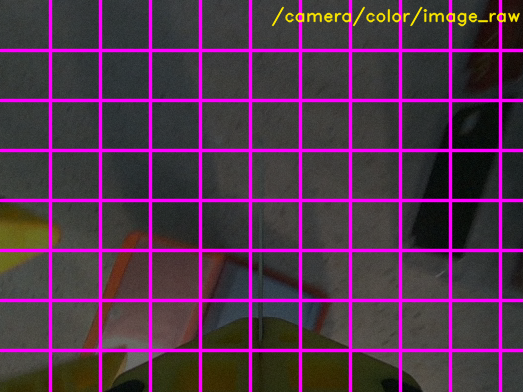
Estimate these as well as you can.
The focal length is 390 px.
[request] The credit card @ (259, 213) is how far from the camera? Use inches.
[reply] ~10.5 inches.
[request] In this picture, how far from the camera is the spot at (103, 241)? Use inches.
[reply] ~12.0 inches.
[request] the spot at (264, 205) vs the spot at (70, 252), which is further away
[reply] The spot at (70, 252).
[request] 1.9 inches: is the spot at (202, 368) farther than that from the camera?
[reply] Yes.
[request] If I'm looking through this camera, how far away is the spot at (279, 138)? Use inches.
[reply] ~10.7 inches.
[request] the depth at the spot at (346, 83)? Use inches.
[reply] ~10.3 inches.
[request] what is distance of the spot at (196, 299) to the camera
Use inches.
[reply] ~10.0 inches.
